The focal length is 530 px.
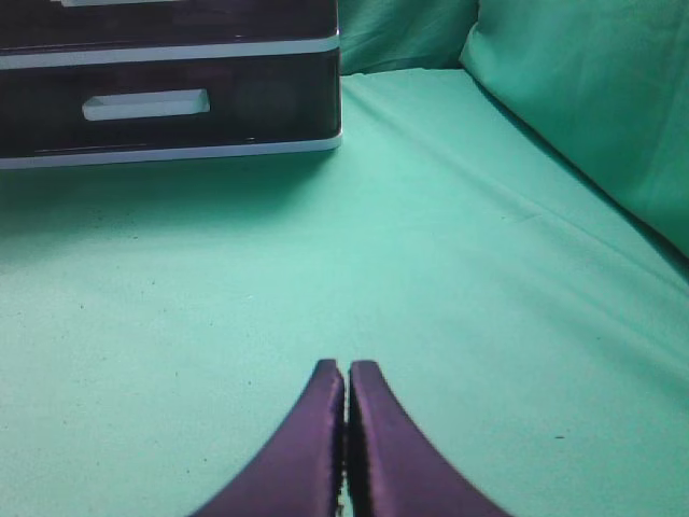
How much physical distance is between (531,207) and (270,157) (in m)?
0.241

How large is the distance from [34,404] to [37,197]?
243mm

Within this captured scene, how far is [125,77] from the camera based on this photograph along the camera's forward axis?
17.90 inches

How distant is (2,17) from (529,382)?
1.535ft

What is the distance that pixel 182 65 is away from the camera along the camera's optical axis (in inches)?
17.80

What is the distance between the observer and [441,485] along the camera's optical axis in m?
0.071

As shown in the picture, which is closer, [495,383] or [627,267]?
[495,383]

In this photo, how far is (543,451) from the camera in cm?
24.5

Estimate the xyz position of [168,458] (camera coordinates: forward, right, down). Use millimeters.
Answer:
(252, -85, 104)

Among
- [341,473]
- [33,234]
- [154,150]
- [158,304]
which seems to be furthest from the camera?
[154,150]

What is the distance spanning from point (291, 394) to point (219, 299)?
0.093 meters

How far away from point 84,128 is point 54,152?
42mm

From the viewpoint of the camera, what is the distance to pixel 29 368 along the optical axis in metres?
0.302

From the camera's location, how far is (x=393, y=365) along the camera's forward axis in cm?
29.0

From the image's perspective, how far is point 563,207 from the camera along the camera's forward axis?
0.408 metres

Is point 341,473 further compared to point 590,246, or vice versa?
point 590,246

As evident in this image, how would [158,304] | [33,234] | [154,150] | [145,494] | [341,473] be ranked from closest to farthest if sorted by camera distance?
[341,473], [145,494], [158,304], [33,234], [154,150]

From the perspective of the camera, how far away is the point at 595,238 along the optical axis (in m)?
0.372

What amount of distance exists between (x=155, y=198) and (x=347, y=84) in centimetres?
29.9

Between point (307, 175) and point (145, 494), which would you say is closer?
point (145, 494)

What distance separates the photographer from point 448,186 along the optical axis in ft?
1.451

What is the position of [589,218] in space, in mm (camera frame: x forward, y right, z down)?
(393, 179, -16)

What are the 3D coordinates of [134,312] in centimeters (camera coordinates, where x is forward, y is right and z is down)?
(33.6, -13.5, 4.7)
